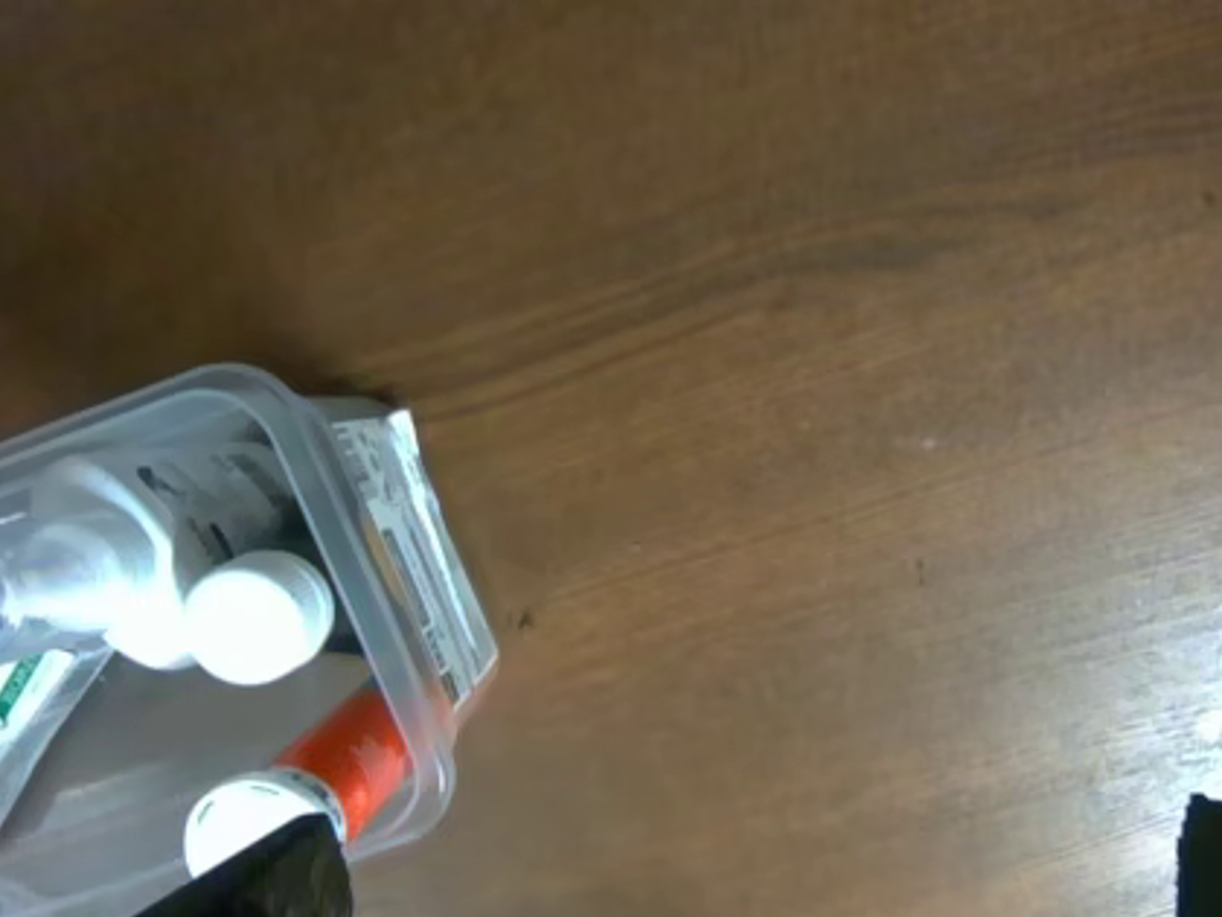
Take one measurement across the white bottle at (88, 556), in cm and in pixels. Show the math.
True size ≈ 4.7 cm
Opposite edges: (83, 454), (93, 641)
Size in the image = √((93 - 83)² + (641 - 454)²) = 187 px
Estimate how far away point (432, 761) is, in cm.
24.4
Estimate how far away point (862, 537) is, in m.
0.328
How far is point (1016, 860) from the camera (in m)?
0.346
